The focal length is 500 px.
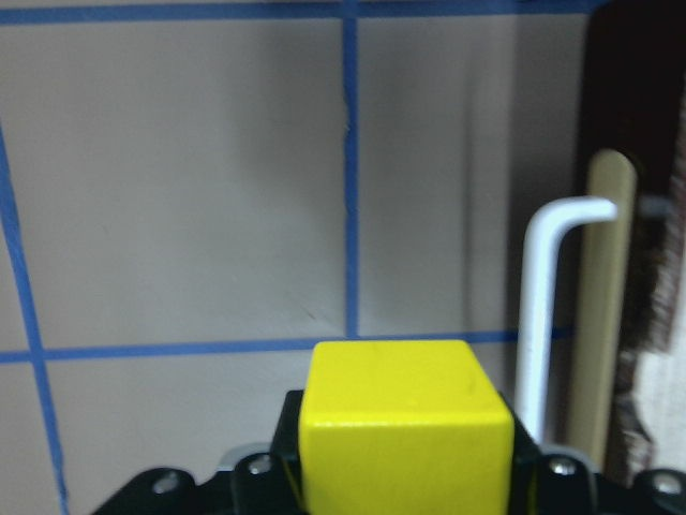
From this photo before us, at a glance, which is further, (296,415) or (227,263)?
(227,263)

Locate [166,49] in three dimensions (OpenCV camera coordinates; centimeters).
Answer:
(-11.7, -13.6, 32.3)

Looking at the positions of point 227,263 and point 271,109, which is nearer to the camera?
point 271,109

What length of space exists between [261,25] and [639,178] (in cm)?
24.2

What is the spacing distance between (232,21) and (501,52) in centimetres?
18.1

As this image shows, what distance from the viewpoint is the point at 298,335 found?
382 millimetres

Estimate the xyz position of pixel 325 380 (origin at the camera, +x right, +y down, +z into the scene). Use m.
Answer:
(-0.005, 0.032, 0.130)

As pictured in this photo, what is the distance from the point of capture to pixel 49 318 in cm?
36.4

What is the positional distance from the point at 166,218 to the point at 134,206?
23mm

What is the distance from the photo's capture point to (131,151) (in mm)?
339

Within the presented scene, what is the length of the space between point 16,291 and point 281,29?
10.36 inches

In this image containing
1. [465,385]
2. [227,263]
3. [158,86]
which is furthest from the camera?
[227,263]

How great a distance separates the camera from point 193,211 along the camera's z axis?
1.154 feet

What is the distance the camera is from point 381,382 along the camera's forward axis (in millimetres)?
128

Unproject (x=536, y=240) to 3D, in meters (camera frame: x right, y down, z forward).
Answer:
(0.081, -0.008, 0.212)

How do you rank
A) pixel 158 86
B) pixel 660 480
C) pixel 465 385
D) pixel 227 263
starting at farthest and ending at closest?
pixel 227 263, pixel 158 86, pixel 465 385, pixel 660 480

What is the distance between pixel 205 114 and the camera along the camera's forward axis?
0.335 m

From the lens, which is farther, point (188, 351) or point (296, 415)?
point (188, 351)

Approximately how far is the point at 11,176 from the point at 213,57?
6.32 inches

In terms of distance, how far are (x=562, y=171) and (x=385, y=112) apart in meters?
0.137

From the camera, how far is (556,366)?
402 millimetres

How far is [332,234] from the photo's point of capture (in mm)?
363

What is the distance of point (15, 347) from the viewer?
1.210 feet
